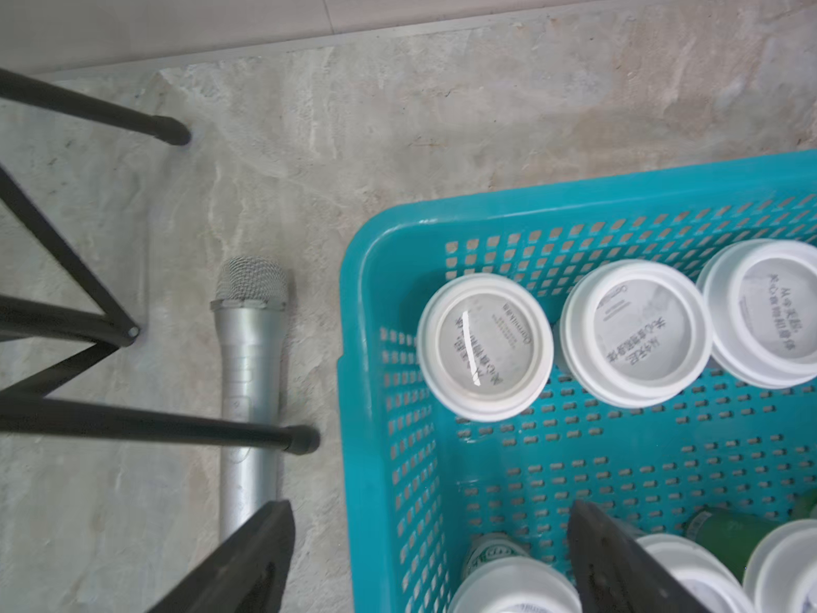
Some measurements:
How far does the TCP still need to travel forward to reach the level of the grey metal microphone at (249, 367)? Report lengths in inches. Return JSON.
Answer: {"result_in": 4.7}
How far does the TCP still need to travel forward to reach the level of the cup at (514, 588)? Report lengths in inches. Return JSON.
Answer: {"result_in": 1.1}
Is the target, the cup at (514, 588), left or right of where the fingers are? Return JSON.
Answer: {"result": "right"}
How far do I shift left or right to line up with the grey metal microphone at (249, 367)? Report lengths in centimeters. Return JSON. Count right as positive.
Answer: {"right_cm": -11.6}
